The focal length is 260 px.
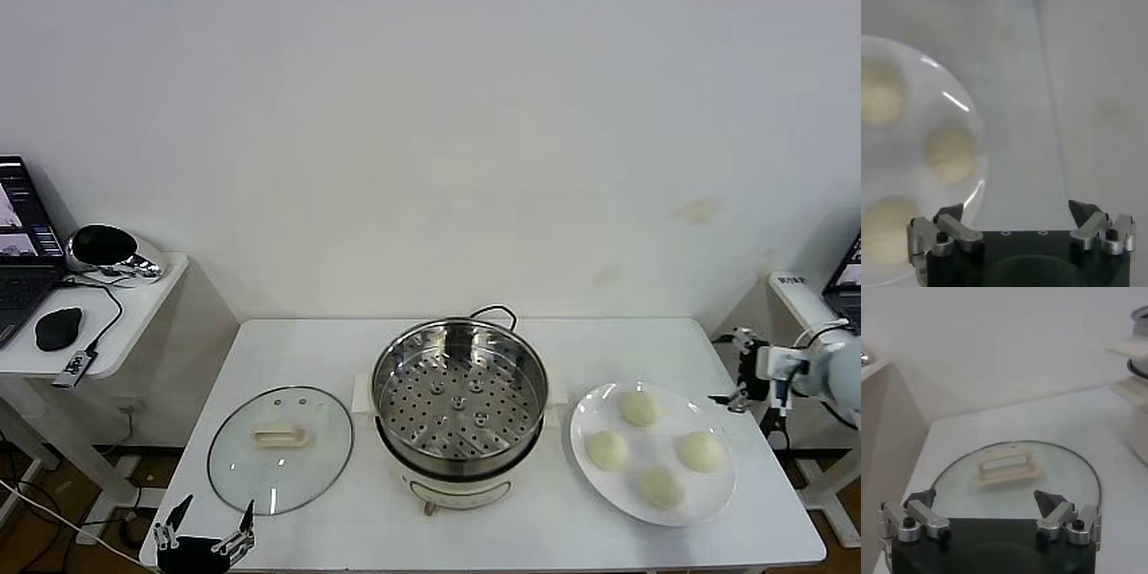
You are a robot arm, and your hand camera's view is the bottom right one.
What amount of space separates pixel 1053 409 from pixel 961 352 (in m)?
0.28

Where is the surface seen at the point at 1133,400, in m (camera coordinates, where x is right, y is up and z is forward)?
(0.168, 0.039, 0.356)

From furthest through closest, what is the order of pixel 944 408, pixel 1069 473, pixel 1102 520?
pixel 944 408 → pixel 1069 473 → pixel 1102 520

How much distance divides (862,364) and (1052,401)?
0.50m

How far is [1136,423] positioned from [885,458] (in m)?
0.71

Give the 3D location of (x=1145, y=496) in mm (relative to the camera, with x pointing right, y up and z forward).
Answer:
(194, -92, 376)

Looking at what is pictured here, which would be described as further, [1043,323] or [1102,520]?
[1043,323]

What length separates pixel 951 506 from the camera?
0.42m

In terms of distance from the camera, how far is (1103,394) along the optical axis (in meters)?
0.68

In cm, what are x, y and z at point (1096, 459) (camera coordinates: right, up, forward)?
(15.9, -5.0, 46.5)

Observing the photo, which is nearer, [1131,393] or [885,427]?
[1131,393]

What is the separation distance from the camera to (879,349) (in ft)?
2.15

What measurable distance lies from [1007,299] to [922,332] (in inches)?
9.09

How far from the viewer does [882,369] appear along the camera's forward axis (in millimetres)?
677

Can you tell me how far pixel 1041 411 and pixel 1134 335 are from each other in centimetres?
31.9

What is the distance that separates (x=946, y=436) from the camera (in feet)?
2.10

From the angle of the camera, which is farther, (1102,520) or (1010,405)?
(1010,405)

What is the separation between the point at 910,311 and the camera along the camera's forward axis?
62.2 centimetres

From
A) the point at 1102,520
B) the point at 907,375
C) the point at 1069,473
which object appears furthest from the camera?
the point at 907,375

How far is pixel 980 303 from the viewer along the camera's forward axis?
2.054ft

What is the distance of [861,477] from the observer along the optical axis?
0.83 metres

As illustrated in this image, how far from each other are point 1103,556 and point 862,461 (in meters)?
0.77

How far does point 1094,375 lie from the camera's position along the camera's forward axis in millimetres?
725
